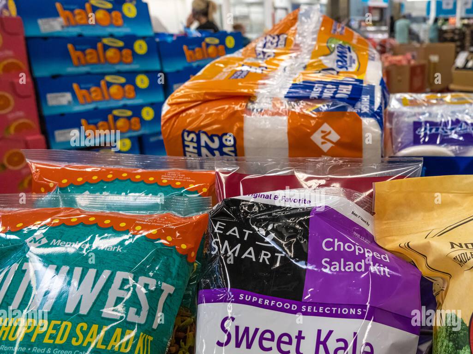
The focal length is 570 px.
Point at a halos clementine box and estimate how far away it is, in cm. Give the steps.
Pixel: (92, 55)
Endpoints: (29, 57), (158, 53)
Size in the image = √((158 − 29)² + (57 − 53)²) = 129 px
Actual size ≈ 36.0 cm
Depth = focal length × actual size / size in the image = 570 × 36.0 / 129 = 159.1 cm
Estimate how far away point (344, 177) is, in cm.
59.5
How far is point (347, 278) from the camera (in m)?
0.479
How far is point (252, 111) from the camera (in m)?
0.691
